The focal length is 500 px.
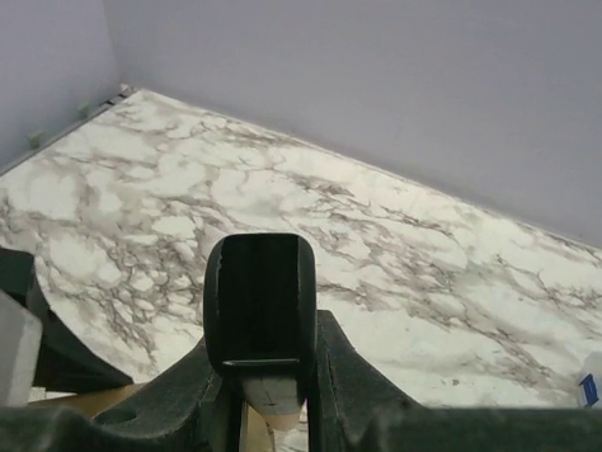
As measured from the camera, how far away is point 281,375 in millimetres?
85

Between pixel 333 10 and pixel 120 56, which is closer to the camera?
pixel 333 10

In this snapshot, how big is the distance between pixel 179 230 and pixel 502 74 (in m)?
0.435

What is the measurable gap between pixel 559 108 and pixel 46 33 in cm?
71.5

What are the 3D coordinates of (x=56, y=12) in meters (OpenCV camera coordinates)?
(-0.363, -0.317, 0.755)

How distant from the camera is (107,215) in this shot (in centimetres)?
64.4

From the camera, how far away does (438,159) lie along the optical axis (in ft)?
2.313

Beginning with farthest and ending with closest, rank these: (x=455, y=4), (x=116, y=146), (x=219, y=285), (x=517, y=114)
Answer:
(x=116, y=146) → (x=517, y=114) → (x=455, y=4) → (x=219, y=285)

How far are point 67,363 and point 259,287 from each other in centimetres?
19.7

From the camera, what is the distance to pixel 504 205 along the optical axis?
27.39 inches

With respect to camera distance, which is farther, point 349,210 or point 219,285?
point 349,210

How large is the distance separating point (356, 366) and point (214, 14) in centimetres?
74.2

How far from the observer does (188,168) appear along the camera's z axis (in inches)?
28.60

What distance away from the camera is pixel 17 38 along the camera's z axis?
71.2cm

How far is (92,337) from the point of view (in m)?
0.510

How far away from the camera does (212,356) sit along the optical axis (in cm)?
8.4

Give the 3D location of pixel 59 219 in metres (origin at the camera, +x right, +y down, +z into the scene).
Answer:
(-0.309, -0.008, 0.635)

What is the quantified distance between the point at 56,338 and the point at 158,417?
0.605 feet

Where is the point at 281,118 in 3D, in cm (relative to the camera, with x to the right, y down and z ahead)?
(-3.1, -16.8, 79.8)

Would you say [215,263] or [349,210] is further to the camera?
[349,210]

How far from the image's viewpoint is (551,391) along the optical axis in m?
0.493

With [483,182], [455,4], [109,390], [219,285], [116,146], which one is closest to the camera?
[219,285]
